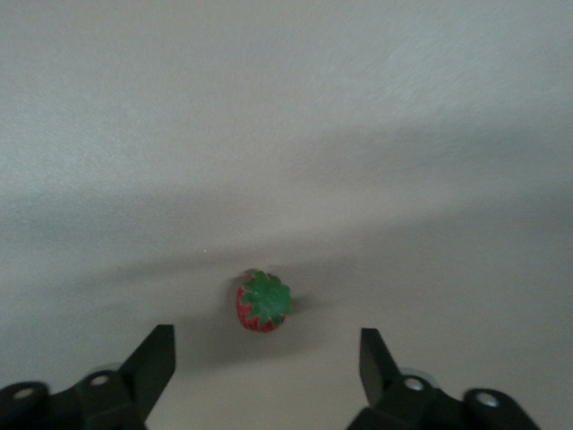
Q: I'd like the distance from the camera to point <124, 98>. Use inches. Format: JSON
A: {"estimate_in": 7.0}
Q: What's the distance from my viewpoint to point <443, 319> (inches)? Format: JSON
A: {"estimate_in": 8.3}
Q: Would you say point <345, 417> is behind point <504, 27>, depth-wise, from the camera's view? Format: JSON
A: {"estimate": true}
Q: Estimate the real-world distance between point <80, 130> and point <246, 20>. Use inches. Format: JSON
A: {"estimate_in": 4.1}
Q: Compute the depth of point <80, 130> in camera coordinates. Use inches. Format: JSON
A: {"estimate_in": 7.1}
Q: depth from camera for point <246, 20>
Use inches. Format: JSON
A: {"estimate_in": 6.8}
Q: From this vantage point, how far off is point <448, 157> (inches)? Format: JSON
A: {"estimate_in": 7.6}
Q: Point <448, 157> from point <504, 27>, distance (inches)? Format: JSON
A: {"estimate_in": 2.8}
